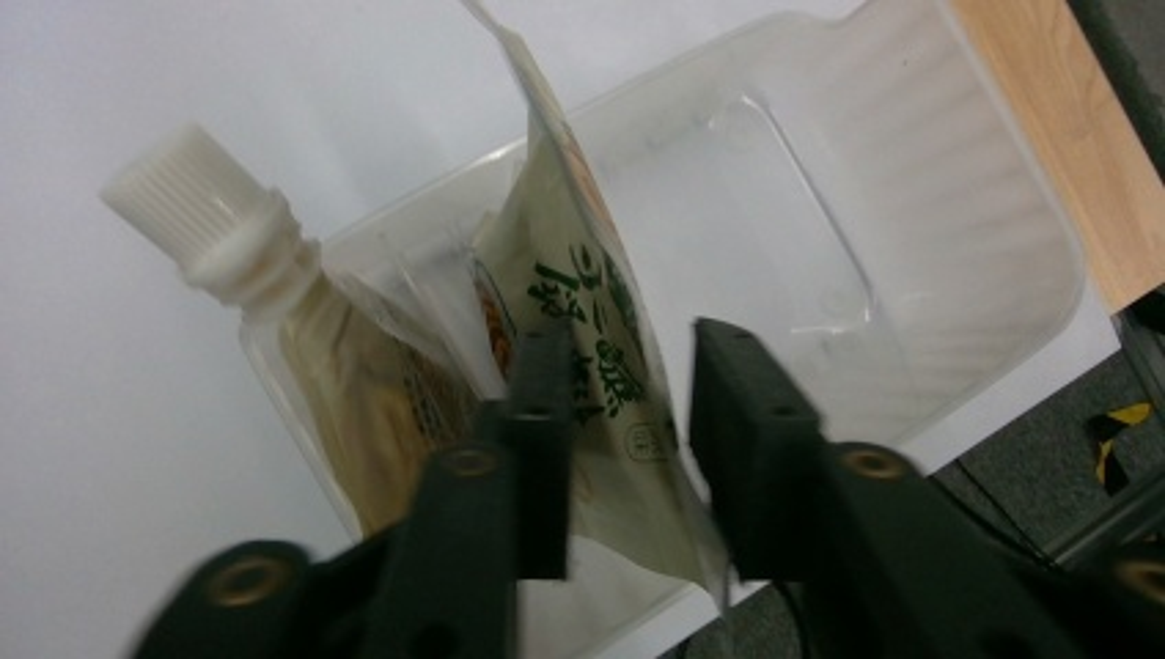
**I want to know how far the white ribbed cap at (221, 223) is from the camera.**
8.9 cm.

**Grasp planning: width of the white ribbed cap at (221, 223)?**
1.7 cm.

